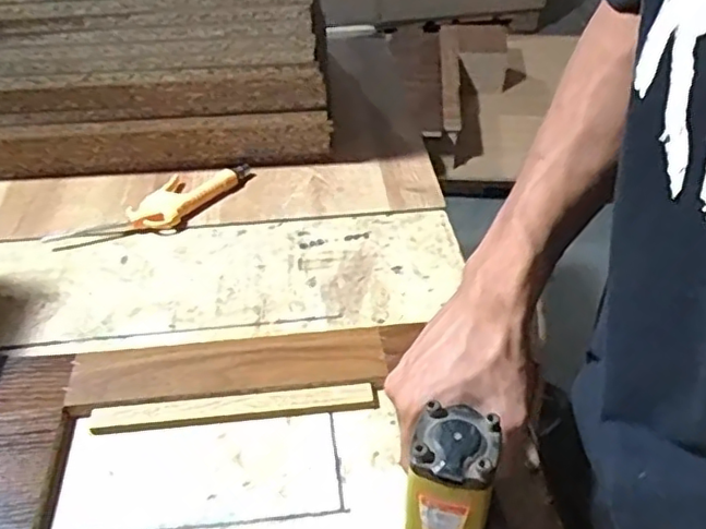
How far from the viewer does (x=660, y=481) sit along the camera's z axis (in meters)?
0.293

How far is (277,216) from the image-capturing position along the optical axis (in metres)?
0.777

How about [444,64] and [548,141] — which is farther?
[444,64]

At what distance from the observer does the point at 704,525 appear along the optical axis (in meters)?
0.277

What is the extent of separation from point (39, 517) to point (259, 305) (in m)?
0.274

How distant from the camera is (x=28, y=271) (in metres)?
0.709

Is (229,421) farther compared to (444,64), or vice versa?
(444,64)

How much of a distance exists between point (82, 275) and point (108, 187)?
0.163 meters

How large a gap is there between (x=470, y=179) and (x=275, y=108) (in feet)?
4.908

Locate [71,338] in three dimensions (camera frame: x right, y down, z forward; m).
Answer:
(-0.267, 0.070, 0.623)

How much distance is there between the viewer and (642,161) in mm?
294

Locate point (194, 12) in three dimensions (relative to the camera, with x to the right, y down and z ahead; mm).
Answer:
(-169, -268, 721)

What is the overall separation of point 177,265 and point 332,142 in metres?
0.276

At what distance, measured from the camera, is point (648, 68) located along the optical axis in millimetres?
284

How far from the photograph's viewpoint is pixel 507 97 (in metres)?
2.683

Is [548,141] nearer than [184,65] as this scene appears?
Yes

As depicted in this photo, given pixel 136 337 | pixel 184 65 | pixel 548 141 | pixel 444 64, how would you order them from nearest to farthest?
pixel 548 141 < pixel 136 337 < pixel 184 65 < pixel 444 64

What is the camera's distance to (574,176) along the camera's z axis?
398 mm

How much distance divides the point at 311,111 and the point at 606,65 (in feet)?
1.506

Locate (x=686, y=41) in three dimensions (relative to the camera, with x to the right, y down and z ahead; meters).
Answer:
(0.124, -0.082, 0.260)

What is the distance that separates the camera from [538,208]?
39.8 cm

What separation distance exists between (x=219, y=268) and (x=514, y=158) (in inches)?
70.12

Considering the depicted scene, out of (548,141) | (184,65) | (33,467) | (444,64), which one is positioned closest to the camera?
(548,141)
